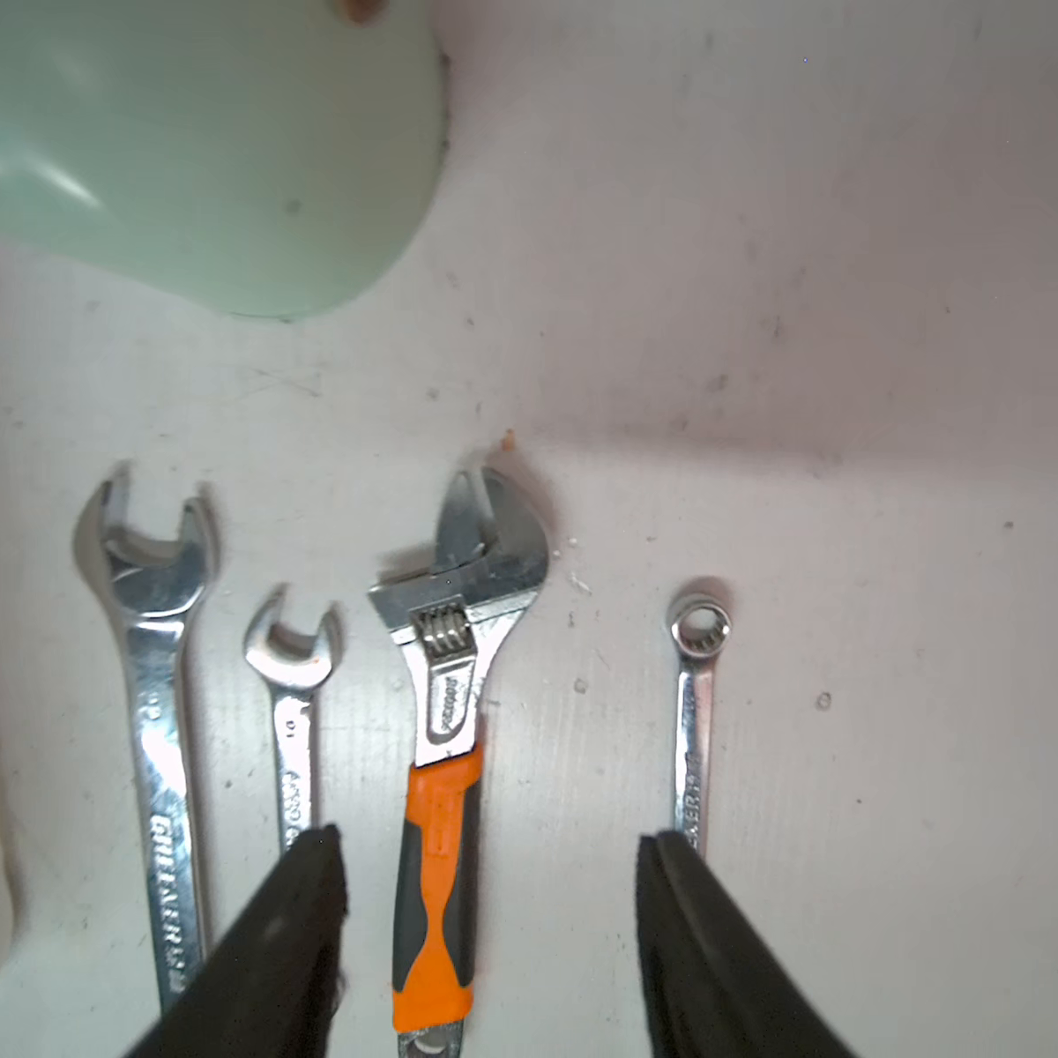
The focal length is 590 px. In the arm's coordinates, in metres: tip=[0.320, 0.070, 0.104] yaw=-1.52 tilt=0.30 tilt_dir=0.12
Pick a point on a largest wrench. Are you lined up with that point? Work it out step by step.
Largest wrench: at (157, 575)
Spot straight below the gripper: (514, 643)
Offset right in the picture ≈ -0.114 m
Offset up in the picture ≈ 0.020 m
Picture right, in the arm's axes = (cos(yaw), sin(yaw)) = (cos(-1.52), sin(-1.52)) = (0.051, -0.999)
Picture up, in the arm's axes = (-sin(yaw), cos(yaw)) = (0.999, 0.051)
Move = offset right × picture right + offset up × picture up = -0.114 × (0.051, -0.999) + 0.020 × (0.999, 0.051) = (0.014, 0.115) m
Goal = tip + move = (0.320, 0.070) + (0.014, 0.115) = (0.334, 0.185) m
Distance to move = √(0.014² + 0.115²) = 0.116 m
Lined up (within 0.02 m)? 0.116 ≥ 0.02, so no
